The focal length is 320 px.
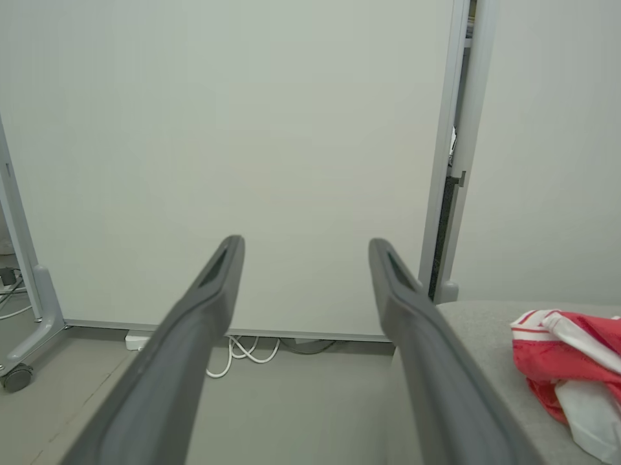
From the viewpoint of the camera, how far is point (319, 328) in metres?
0.812

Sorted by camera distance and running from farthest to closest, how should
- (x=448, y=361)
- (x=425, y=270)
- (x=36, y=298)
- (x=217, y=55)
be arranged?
(x=36, y=298) → (x=425, y=270) → (x=217, y=55) → (x=448, y=361)

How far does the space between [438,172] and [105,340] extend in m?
0.992

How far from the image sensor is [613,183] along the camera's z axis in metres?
0.627

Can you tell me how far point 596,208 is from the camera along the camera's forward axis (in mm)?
648

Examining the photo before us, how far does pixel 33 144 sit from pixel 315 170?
0.642m

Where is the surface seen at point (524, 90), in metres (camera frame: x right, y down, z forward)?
(0.405, -0.270, 0.586)

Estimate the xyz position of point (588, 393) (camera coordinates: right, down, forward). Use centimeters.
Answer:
(22.4, 13.0, 24.6)

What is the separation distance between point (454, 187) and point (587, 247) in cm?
33.2

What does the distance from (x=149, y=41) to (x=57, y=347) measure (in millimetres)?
842

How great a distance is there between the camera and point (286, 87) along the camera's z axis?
619 millimetres

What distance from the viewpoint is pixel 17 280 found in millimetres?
1168

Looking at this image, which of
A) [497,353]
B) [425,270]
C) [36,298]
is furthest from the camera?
[36,298]

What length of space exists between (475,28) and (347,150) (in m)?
0.318

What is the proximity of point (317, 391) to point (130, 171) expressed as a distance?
2.167 feet

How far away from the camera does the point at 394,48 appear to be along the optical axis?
1.916ft

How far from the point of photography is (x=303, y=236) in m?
0.726

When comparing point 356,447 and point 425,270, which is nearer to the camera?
point 356,447

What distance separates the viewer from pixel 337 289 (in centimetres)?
76.8

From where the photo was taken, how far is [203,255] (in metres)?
0.758

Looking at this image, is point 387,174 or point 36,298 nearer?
point 387,174

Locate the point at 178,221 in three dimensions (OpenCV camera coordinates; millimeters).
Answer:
(-308, -25, 733)

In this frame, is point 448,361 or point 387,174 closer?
point 448,361
